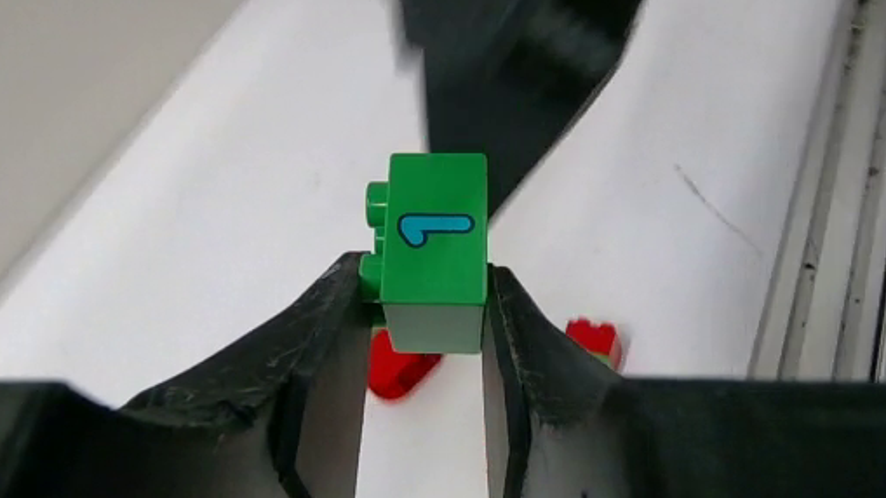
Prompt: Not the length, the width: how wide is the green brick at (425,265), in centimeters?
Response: 2.1 cm.

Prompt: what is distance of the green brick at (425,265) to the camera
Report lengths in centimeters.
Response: 12.5 cm.

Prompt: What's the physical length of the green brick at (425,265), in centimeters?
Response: 4.1 cm.

